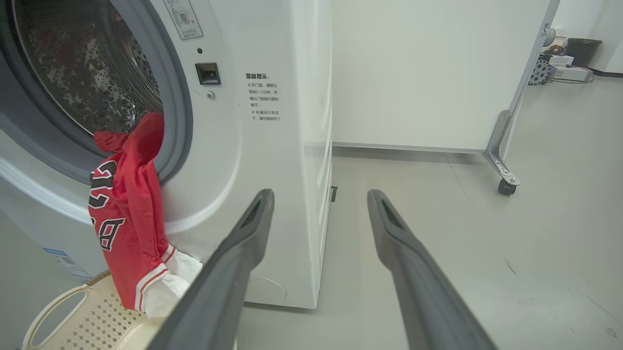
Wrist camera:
Does pixel [238, 32] appear closer to the camera than pixel [370, 137] in this picture?
[1] Yes
[2] No
[1]
what is distance of pixel [381, 19] to the camera
[1] 0.673m
[2] 1.129m
[1]
Is pixel [90, 18] nearer the camera than pixel [198, 298], or is it the reverse?
[1] pixel [198, 298]
[2] pixel [90, 18]
[1]
